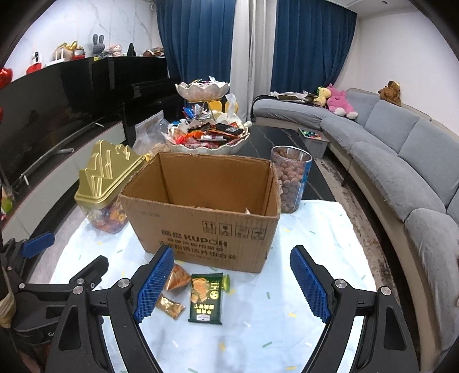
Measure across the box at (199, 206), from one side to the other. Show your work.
Actual size ≈ 20.2 cm
Opposite edges: (192, 262), (206, 155)
Apparent size = sqrt((206 - 192)^2 + (262 - 155)^2) = 108 px
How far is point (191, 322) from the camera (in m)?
0.23
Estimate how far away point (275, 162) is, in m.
0.38
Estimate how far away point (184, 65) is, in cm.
201.1
